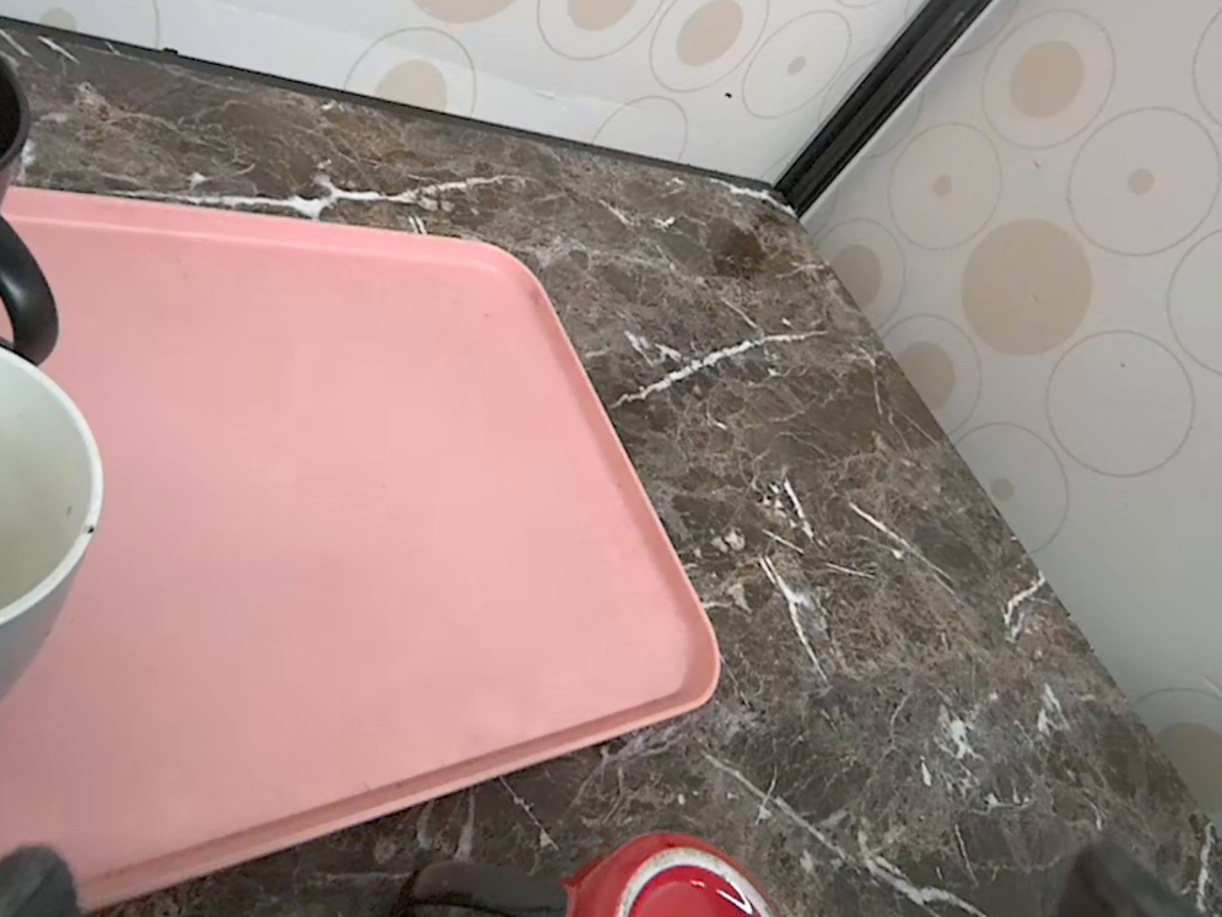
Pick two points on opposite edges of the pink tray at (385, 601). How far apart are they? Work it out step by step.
Physical size ~ 26.9 cm
Edges: (132, 202), (181, 880)
Size in pixels = sqrt((181 - 132)**2 + (880 - 202)**2) = 680 px
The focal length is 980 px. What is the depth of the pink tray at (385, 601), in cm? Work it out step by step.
Distance from the camera = focal length * physical size / size in pixels = 980 * 26.9 / 680 = 38.8 cm
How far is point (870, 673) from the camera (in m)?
0.54
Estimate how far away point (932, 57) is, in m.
0.85
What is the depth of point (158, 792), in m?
0.30
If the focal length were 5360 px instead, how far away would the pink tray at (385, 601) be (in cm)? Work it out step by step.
Distance from the camera = focal length * physical size / size in pixels = 5360 * 26.9 / 680 = 212.0 cm
